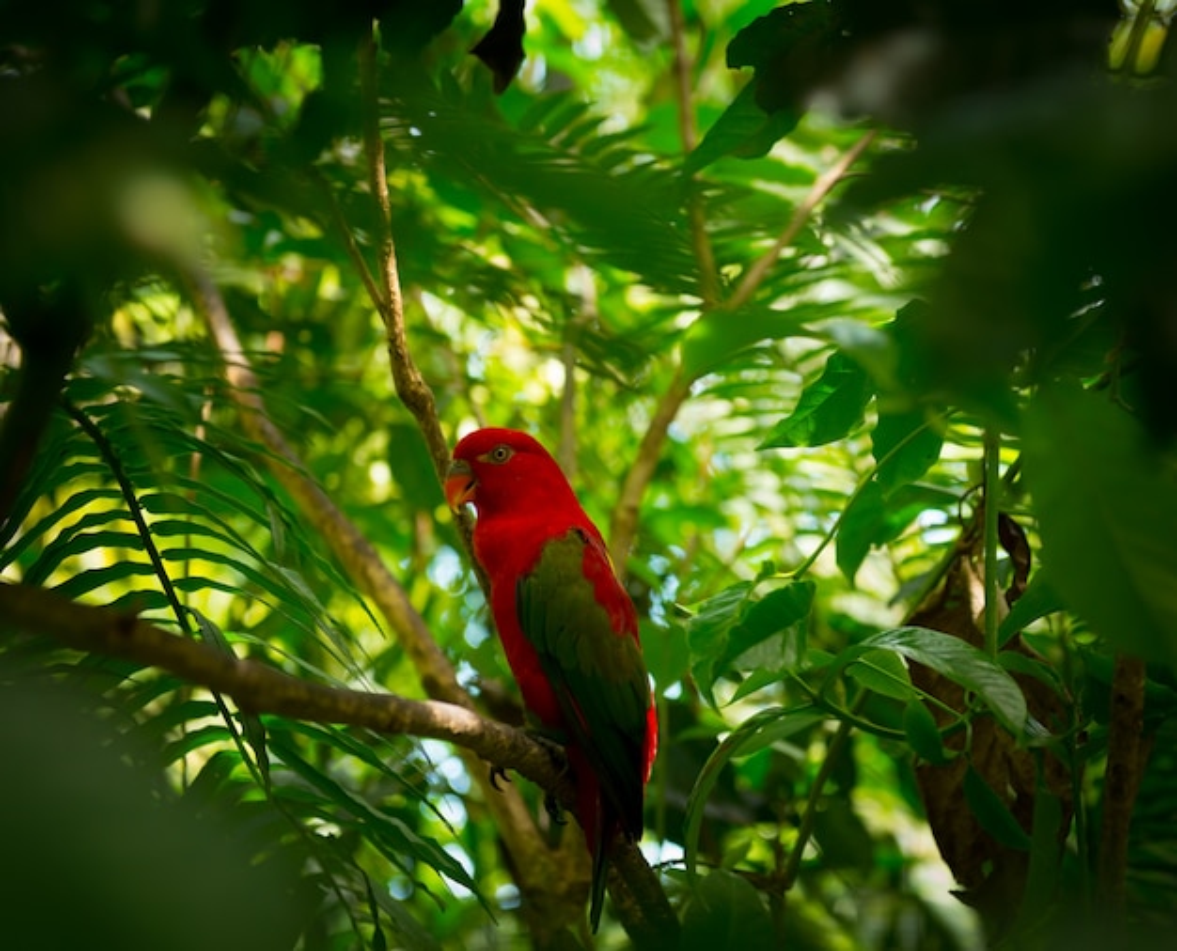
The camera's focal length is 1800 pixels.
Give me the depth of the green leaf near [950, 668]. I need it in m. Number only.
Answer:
1.008
